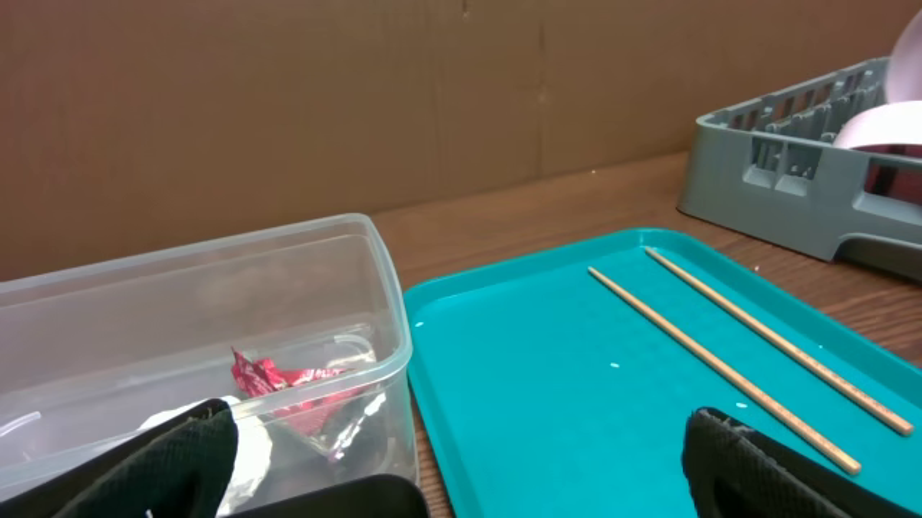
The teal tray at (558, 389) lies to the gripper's right.
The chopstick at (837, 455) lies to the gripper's right.
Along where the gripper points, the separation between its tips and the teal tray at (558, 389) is 7 inches.
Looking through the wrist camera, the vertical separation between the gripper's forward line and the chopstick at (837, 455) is 6 inches down.
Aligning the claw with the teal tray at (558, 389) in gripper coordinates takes 3 inches right and 6 inches down.
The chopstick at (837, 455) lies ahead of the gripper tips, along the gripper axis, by 5 inches.
